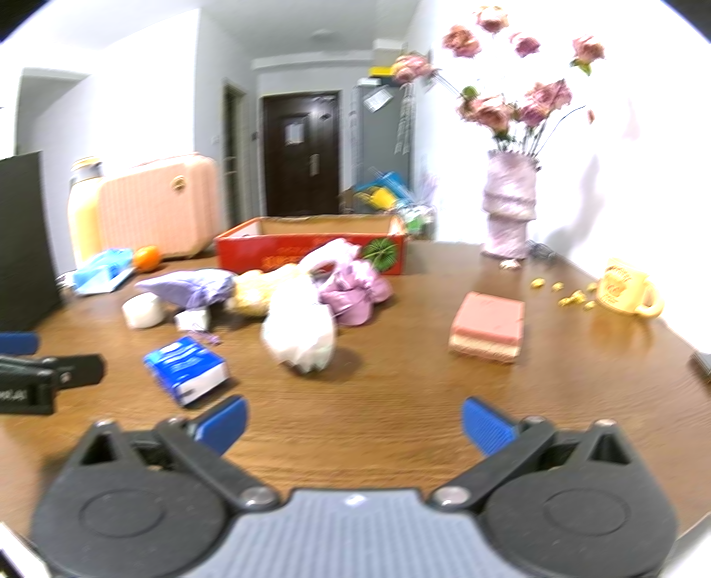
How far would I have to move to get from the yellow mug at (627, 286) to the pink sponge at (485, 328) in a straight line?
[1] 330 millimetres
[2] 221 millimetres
1
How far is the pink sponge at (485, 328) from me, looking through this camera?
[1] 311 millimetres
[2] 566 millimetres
1
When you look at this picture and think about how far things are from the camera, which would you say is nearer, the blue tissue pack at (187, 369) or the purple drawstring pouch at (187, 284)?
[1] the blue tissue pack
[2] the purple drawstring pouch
1
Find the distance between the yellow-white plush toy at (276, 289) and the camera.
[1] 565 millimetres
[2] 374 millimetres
2
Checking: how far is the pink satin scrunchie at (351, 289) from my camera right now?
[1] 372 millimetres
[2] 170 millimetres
1
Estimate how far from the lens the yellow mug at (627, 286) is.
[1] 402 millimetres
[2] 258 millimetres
1
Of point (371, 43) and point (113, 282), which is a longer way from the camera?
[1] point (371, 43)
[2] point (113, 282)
1
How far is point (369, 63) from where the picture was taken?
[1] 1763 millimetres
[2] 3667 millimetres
2
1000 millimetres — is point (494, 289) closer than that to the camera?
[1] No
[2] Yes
2
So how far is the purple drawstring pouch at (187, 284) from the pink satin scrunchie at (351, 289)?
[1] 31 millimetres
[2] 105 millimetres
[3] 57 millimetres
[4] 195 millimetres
4
